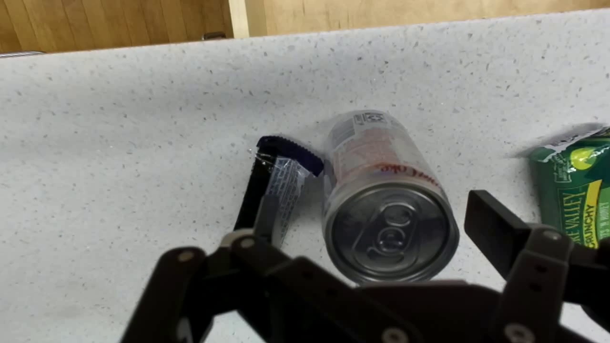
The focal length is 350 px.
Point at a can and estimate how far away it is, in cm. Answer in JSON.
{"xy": [388, 197], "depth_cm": 13.9}
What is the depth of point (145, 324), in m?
0.083
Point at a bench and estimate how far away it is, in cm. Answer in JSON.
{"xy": [143, 119], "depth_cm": 23.7}
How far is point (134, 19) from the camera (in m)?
1.013
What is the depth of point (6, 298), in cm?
30.5
